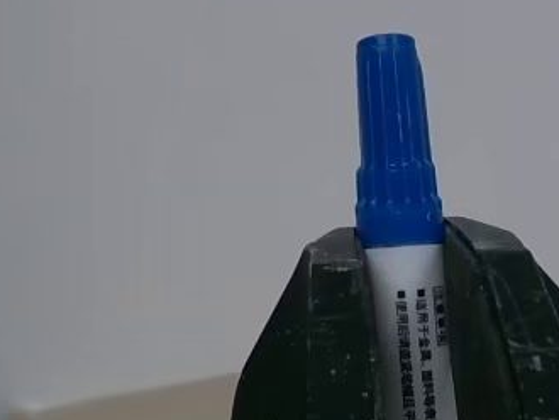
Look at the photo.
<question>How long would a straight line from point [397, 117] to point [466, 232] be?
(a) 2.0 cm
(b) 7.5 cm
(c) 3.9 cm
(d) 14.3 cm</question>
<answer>(a)</answer>
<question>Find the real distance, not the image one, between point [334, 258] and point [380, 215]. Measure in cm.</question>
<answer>1.5 cm</answer>
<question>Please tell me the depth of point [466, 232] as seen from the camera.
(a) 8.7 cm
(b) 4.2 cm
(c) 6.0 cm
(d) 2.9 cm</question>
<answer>(a)</answer>
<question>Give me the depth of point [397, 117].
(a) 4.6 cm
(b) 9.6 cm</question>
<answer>(b)</answer>
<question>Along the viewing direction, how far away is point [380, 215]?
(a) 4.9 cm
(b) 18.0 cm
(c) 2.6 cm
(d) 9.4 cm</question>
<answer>(d)</answer>
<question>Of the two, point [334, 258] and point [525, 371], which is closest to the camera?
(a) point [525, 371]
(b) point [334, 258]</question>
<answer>(a)</answer>
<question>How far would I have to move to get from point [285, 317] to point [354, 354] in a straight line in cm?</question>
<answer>1.0 cm</answer>
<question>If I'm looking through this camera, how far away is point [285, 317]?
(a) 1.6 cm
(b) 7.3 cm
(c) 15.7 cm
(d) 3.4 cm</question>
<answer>(b)</answer>
